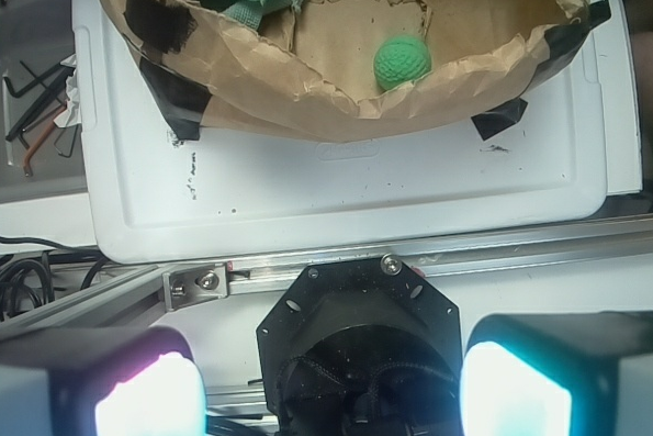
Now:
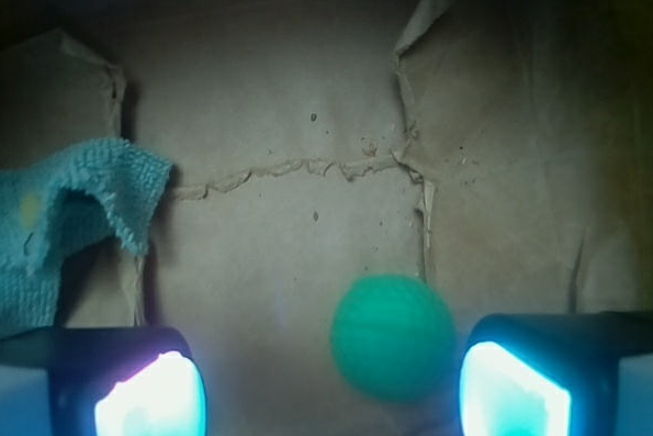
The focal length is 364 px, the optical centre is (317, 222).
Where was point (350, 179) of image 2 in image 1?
[391, 5]
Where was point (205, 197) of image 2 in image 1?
[323, 3]
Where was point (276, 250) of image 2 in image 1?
[351, 33]
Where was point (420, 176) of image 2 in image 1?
[425, 5]
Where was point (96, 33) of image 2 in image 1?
out of view
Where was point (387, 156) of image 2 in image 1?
out of view
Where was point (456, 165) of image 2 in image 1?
[444, 3]
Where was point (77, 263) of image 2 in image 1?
[261, 22]
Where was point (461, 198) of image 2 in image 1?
[445, 20]
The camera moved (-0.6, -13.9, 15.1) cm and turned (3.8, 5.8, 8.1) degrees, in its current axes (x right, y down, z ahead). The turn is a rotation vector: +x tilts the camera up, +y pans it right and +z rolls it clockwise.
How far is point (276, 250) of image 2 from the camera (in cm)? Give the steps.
Same point in image 1: (351, 33)
Lens distortion: small
With the camera's turn undone = (351, 33) rotated by (-3.8, -5.8, -8.1) degrees = (289, 63)
Parallax in y = 63 - 250 = -187 px
Pixels from centre = 63 - 222 = -159 px
Depth = (focal length * move down - pixels from centre * move ahead) / parallax = (364 * (-13.9) - (-159) * 15.1) / (-187) = (-5059.6 - (-2400.9)) / (-187) = -2658.7 / (-187) = 14.2 cm
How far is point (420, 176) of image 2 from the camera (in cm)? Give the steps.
Same point in image 1: (425, 5)
Lens distortion: too large to triangulate
Depth by eye: about 13.5 cm
